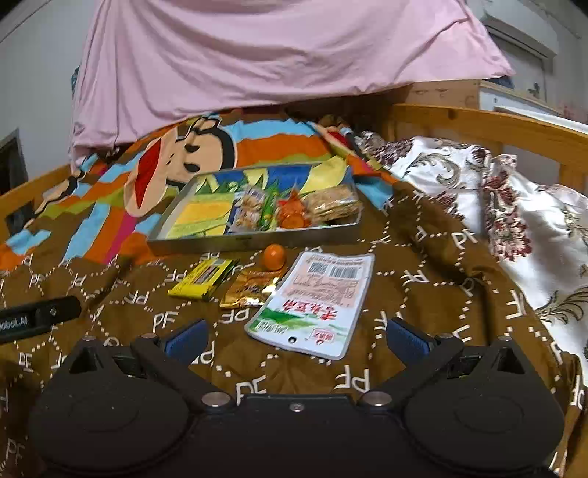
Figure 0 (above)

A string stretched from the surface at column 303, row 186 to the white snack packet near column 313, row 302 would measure 13.2 in.
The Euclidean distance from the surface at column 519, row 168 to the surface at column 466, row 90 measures 9.5 in.
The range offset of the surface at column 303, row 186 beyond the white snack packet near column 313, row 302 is 11.0 in.
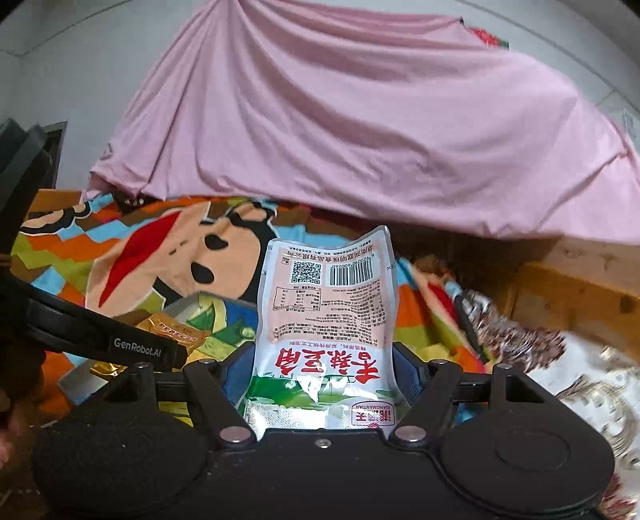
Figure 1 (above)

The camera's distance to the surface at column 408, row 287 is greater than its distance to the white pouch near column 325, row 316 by 12.0 in.
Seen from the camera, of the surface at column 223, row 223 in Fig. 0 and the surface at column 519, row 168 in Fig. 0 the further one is the surface at column 223, row 223 in Fig. 0.
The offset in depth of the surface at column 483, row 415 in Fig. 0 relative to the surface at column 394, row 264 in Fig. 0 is -10.6 in.
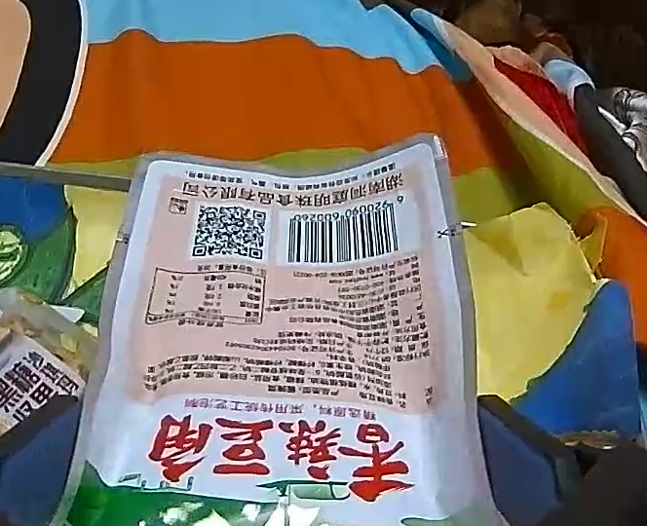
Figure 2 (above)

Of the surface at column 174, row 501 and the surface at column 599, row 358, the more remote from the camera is the surface at column 599, row 358.
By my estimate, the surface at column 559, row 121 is 14.5 in from the camera.
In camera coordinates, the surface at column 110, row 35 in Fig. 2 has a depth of 15.7 in.
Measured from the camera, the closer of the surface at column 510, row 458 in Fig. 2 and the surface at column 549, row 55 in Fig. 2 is the surface at column 510, row 458 in Fig. 2.
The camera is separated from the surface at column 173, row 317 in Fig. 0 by 10.8 in.
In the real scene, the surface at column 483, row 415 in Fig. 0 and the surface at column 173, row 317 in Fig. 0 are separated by 11.6 in, point to point.
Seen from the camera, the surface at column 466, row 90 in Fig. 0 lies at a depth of 16.9 in.
